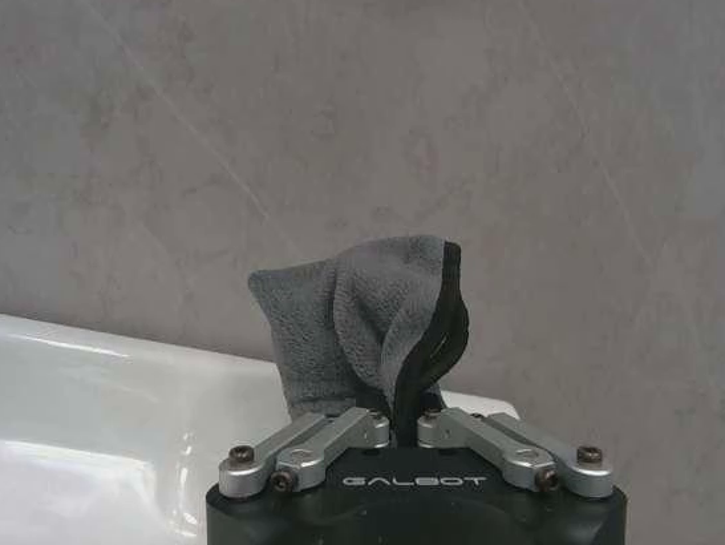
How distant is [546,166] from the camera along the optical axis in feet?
1.108

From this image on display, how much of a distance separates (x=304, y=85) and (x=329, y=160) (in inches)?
1.78

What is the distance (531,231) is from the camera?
351mm

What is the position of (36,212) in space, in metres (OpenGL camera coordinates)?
(-0.193, 0.036, -0.308)

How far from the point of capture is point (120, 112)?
11.63 inches

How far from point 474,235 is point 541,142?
0.238 feet

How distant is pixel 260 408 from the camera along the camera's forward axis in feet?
1.069

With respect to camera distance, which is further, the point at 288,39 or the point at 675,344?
the point at 675,344

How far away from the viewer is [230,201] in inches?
12.59

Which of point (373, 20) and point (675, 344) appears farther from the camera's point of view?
point (675, 344)

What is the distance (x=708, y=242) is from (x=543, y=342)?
13.9cm

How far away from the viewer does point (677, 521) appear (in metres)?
0.452

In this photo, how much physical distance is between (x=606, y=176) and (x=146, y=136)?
0.292 metres

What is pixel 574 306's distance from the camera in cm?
37.2

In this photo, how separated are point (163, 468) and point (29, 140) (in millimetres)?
206

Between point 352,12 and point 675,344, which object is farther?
point 675,344

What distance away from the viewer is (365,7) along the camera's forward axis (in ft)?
0.963

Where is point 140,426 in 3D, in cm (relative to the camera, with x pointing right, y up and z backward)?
(-13.7, -9.5, -31.7)

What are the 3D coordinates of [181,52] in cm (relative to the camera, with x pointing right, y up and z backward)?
(-10.1, 12.2, -28.9)

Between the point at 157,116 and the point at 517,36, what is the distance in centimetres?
21.6

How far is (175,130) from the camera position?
30.2cm
